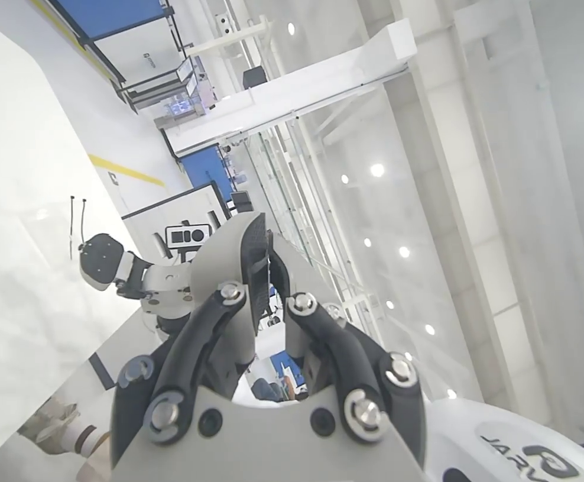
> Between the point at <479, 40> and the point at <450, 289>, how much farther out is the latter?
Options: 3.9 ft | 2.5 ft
3.9 ft
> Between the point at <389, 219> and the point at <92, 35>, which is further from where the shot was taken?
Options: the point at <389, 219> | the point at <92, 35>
the point at <389, 219>
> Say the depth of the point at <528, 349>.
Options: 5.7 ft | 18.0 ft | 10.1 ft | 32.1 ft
10.1 ft
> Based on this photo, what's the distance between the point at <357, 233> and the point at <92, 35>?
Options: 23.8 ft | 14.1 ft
14.1 ft
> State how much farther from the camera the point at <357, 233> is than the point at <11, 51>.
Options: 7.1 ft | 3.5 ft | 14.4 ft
14.4 ft
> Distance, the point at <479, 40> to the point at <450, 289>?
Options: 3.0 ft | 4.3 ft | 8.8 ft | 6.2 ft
8.8 ft
